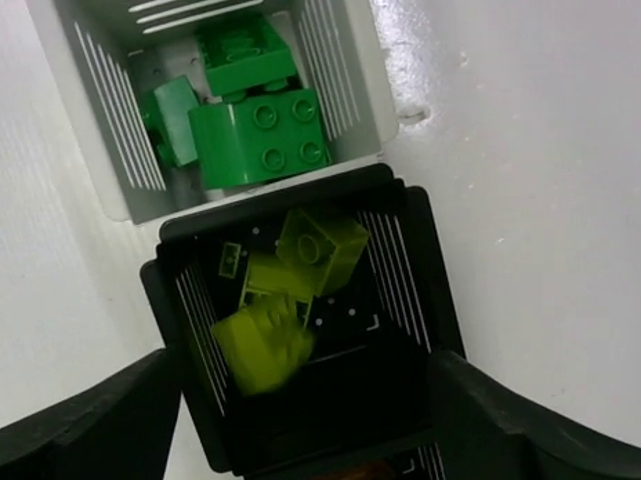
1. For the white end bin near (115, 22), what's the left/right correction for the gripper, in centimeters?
6.8 centimeters left.
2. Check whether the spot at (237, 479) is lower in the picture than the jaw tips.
Yes.
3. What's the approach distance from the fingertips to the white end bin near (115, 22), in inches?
4.6 inches.
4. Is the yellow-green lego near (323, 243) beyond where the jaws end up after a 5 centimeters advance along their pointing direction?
Yes.
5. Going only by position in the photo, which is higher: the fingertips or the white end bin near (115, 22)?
The white end bin near (115, 22).
